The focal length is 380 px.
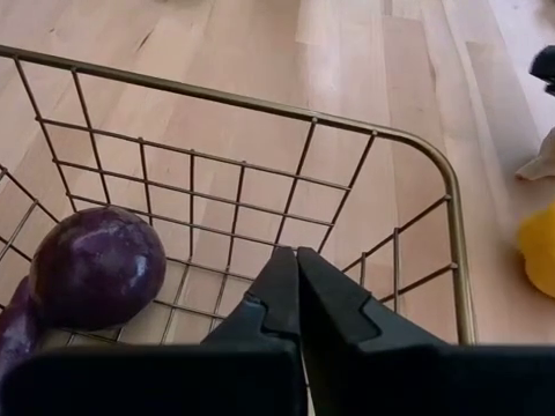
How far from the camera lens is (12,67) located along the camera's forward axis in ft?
1.04

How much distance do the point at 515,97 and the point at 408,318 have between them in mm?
284

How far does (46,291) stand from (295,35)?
1.138ft

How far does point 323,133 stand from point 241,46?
13.6 centimetres

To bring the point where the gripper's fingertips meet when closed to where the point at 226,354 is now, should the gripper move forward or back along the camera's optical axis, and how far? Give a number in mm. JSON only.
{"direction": "back", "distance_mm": 74}

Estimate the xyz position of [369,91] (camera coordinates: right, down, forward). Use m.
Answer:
(0.087, -0.111, 0.366)

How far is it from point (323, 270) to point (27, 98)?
1.059 ft

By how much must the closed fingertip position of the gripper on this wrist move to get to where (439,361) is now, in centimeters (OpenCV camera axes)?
(1.2, -0.5, -7.3)

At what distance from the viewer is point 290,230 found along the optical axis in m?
0.27

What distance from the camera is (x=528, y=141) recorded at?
35.7 cm

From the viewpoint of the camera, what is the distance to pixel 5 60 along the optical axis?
1.049 feet

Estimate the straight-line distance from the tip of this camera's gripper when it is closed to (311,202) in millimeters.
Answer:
175

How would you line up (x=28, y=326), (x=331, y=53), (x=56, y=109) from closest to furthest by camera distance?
(x=28, y=326) → (x=56, y=109) → (x=331, y=53)

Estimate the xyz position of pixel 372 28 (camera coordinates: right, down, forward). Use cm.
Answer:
(10.7, -20.4, 43.2)

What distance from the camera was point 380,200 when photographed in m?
0.29

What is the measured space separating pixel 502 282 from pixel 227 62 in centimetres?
29.5

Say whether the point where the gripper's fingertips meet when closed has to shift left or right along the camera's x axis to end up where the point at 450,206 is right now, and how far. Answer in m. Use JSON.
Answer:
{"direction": "right", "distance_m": 0.061}

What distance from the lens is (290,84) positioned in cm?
35.5

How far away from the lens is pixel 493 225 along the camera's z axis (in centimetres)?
29.5

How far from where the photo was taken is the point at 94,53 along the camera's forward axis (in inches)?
13.44

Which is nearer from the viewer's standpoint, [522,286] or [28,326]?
[28,326]

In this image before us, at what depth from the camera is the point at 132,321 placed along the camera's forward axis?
0.21 metres

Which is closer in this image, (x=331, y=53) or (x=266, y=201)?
(x=266, y=201)

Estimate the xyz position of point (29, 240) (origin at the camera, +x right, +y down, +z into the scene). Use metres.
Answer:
(-0.161, 0.021, 0.232)

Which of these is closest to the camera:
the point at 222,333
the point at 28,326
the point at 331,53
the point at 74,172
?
the point at 222,333

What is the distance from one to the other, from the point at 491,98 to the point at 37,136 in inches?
16.44

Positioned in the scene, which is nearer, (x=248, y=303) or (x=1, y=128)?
(x=248, y=303)
